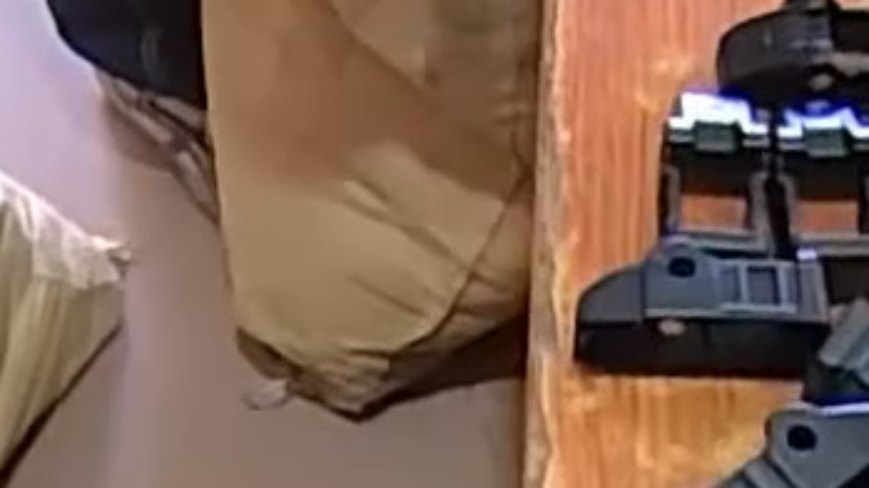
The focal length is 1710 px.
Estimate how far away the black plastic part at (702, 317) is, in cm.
34.7
